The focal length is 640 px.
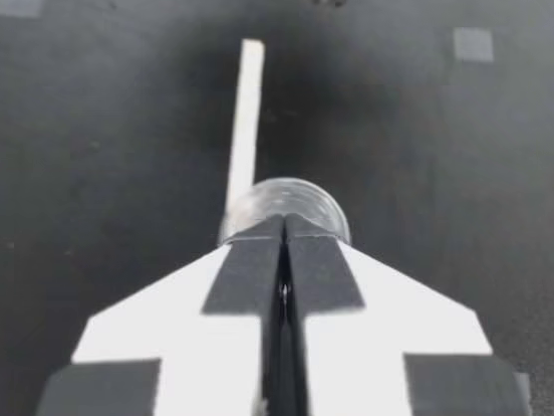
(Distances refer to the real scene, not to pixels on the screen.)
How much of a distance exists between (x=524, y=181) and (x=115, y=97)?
0.600 ft

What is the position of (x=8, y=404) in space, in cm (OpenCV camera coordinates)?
(-9.5, 7.0, 23.0)

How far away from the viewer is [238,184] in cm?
26.8

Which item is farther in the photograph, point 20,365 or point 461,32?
point 461,32

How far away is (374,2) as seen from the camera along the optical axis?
308 millimetres

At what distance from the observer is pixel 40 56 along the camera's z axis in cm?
28.4

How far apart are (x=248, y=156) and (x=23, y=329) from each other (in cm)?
11.1

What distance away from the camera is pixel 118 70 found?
28.5 centimetres

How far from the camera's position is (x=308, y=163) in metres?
0.28

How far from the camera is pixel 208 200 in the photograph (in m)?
0.27

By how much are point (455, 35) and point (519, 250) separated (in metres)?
0.11

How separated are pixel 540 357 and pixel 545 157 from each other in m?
0.09

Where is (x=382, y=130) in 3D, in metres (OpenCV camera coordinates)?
(0.047, -0.035, 0.284)

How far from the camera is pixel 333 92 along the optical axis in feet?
0.95

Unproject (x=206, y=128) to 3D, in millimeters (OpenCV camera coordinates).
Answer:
(-31, -35, 278)

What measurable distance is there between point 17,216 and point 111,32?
9.4 centimetres

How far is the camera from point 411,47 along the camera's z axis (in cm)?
30.0

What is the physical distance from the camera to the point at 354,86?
0.29 m

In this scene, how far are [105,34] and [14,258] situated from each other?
109 millimetres
